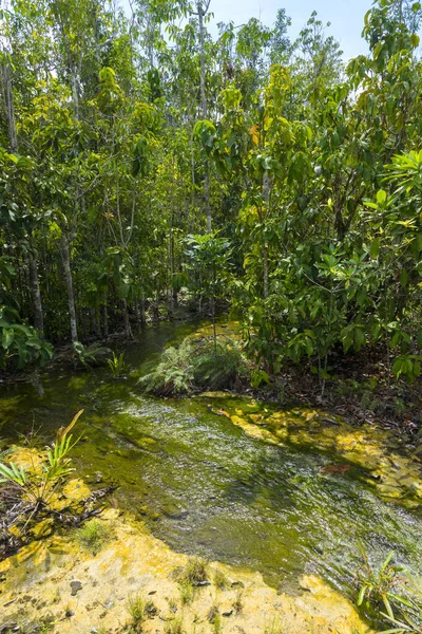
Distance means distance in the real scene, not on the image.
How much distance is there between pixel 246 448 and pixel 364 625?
6.74 feet

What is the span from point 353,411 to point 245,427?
142 centimetres

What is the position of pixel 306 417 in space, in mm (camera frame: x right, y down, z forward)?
(1228, 1296, 4570)

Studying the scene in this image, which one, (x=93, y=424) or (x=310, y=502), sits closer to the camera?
(x=310, y=502)

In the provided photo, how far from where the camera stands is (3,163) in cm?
484

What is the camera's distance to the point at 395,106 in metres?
4.47

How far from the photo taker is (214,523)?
2816 mm

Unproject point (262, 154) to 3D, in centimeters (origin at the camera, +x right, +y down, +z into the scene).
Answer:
(68, -216, 474)

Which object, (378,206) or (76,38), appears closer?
(378,206)

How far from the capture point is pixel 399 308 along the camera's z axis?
4.52m

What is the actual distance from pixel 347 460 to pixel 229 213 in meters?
12.2

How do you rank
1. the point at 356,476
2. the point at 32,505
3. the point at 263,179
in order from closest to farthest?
the point at 32,505 < the point at 356,476 < the point at 263,179

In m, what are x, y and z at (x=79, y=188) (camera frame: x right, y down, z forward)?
(-2.68, -2.61, 7.24)

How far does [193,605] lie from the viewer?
208 centimetres

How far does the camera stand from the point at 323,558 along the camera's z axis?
2484 millimetres

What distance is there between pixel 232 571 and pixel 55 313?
662 centimetres

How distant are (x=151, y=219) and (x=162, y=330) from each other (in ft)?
9.68

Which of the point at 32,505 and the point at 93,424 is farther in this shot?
the point at 93,424

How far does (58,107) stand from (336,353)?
21.3 ft

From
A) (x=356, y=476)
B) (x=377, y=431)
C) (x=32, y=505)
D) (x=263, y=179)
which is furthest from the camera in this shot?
(x=263, y=179)

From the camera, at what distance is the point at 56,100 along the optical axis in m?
6.91

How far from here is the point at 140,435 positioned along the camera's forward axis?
169 inches

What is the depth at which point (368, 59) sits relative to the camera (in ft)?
15.8
